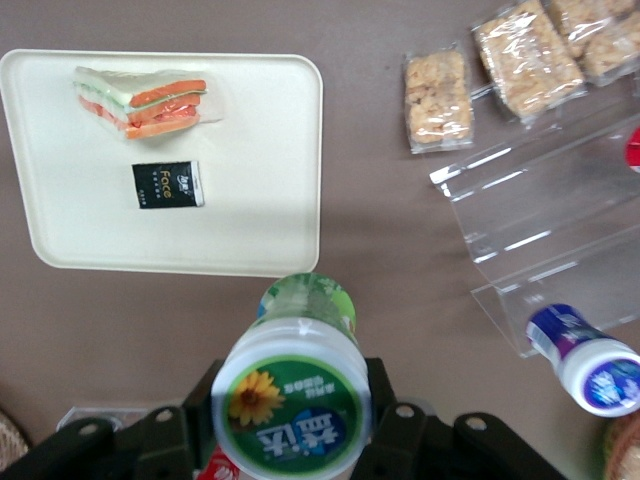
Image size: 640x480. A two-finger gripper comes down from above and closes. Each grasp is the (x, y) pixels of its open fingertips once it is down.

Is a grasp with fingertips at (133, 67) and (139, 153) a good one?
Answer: Yes

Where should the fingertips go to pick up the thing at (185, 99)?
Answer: [[119, 68], [137, 148]]

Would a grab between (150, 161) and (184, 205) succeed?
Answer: No

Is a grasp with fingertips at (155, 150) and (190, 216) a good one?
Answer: No

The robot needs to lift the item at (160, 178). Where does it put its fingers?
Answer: [[169, 155], [175, 211]]

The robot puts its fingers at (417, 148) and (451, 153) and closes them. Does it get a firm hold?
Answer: No

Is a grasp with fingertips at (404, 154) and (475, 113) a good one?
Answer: Yes

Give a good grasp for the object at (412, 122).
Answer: [[394, 105], [476, 97]]

